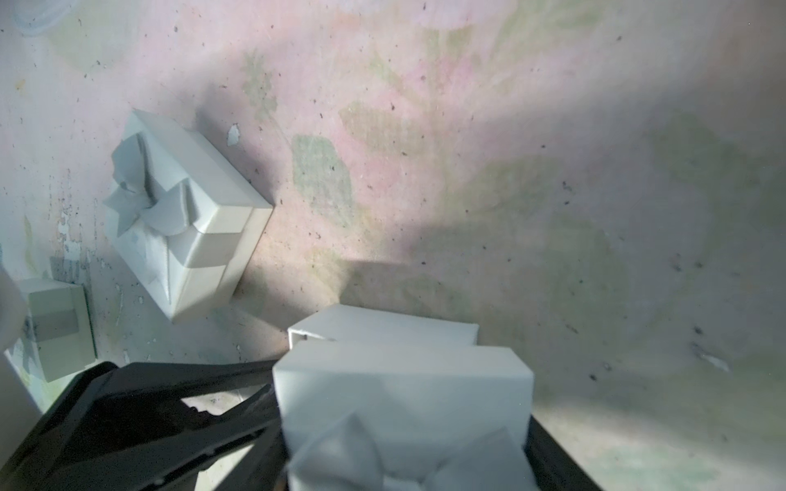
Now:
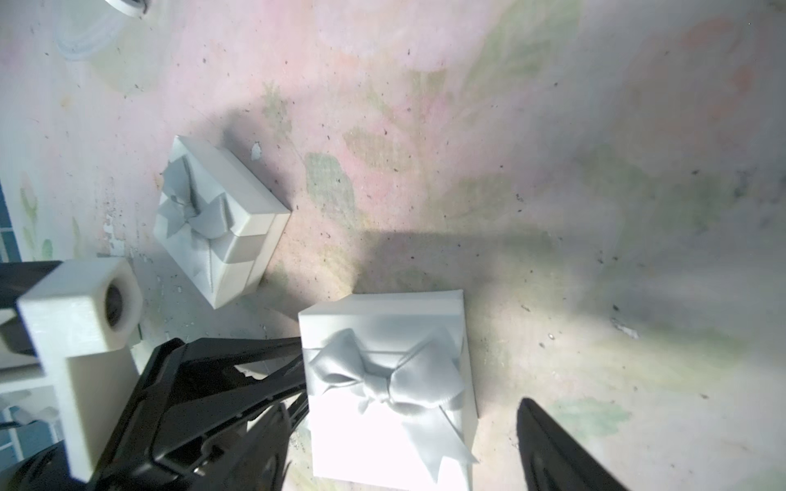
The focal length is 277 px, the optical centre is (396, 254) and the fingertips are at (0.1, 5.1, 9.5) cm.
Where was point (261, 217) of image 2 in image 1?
[233, 209]
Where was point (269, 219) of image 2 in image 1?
[245, 213]
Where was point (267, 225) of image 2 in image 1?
[241, 221]
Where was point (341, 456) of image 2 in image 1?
out of view
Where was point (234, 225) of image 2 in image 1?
[199, 219]
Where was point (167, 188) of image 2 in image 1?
[117, 173]
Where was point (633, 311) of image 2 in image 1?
[723, 335]
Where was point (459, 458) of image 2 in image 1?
out of view
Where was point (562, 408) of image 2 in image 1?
[620, 460]
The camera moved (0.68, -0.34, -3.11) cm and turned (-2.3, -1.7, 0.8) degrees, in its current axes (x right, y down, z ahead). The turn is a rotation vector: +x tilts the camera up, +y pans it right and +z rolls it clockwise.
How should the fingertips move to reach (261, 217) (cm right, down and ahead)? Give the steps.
Same point in image 1: (233, 209)
Lens distortion: small
Without the rotation = (233, 209) rotated by (2.3, 1.7, -0.8) degrees = (242, 201)
Disparity in x = 242 - 261 = -19 px
Pixels from centre = 242 - 396 = -154 px
Depth = (focal length * move right - pixels from centre * move ahead) / disparity = (277 * 0.68 - (-154) * (-3.11)) / (-19) = (188.36 - 478.94) / (-19) = -290.58 / (-19) = 15.3 cm
Right of the camera: about -7.5 cm
Down from the camera: about -1.9 cm
Offset = (right, down, depth) - fingertips = (-7.5, -1.9, 15.3) - (0.1, 5.1, 9.5) = (-7.6, -7.0, 5.8) cm
If I closed now, would that point be between the fingertips? no
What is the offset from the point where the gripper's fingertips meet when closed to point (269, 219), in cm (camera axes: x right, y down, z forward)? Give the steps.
Same point in image 1: (245, 213)
Lens distortion: small
Without the rotation = (245, 213) rotated by (2.3, 1.7, -0.8) degrees = (254, 204)
Disparity in x = 254 - 269 = -15 px
Pixels from centre = 254 - 396 = -142 px
Depth = (focal length * move right - pixels from centre * move ahead) / disparity = (277 * 0.68 - (-142) * (-3.11)) / (-15) = (188.36 - 441.62) / (-15) = -253.26 / (-15) = 16.9 cm
Right of the camera = (x - centre x) * depth / focal length = (269 - 396) * 16.9 / 277 = -7.7 cm
Down from the camera = (y - centre y) * depth / focal length = (219 - 254) * 16.9 / 277 = -2.1 cm
Offset = (right, down, depth) - fingertips = (-7.7, -2.1, 16.9) - (0.1, 5.1, 9.5) = (-7.8, -7.2, 7.4) cm
If I closed now, would that point be between the fingertips? no
